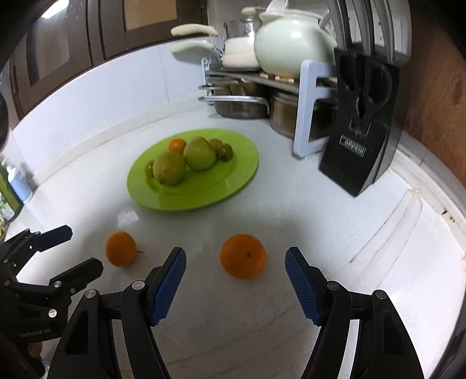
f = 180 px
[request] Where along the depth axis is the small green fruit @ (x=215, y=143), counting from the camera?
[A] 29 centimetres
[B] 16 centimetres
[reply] [A]
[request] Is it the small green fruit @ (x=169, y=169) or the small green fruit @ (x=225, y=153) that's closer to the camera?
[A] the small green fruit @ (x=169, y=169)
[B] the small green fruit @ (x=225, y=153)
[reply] [A]
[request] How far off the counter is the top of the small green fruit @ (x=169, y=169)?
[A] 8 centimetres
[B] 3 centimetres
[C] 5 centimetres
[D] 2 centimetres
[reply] [C]
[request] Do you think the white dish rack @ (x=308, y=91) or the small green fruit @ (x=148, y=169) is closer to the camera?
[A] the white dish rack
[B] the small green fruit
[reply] [A]
